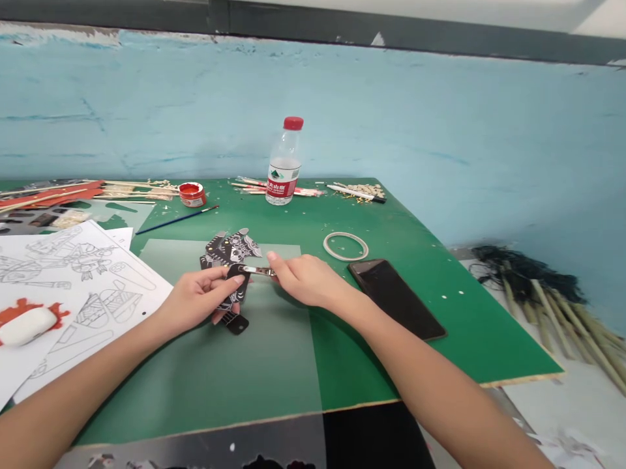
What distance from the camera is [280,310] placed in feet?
1.023

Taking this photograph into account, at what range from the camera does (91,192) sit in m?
0.362

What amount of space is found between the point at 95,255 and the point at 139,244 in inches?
2.93

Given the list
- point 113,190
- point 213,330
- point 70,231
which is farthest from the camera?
point 113,190

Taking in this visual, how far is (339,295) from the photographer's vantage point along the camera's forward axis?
10.74 inches

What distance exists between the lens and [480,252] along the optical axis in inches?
65.99

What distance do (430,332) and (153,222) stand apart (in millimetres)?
542

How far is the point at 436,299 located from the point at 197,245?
17.39 inches

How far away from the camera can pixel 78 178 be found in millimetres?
391

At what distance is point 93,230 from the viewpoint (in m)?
0.308

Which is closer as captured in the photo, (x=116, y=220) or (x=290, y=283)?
(x=290, y=283)

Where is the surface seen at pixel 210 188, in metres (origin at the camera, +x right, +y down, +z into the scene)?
(-0.262, -0.159, 0.482)

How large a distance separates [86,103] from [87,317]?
50.9 centimetres

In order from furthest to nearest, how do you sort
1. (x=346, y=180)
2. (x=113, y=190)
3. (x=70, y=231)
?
(x=346, y=180)
(x=113, y=190)
(x=70, y=231)

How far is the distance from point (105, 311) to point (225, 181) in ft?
1.454

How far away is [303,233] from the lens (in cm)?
44.5

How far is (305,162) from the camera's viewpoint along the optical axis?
61.1 centimetres

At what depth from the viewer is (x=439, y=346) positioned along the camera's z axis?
38.2 centimetres

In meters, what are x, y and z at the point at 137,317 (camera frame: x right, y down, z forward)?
(-0.250, 0.160, 0.246)

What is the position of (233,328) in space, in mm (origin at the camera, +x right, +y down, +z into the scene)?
(-111, 176, 273)

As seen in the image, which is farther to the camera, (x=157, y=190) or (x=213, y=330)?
(x=157, y=190)

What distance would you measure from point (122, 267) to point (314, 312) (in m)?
0.335
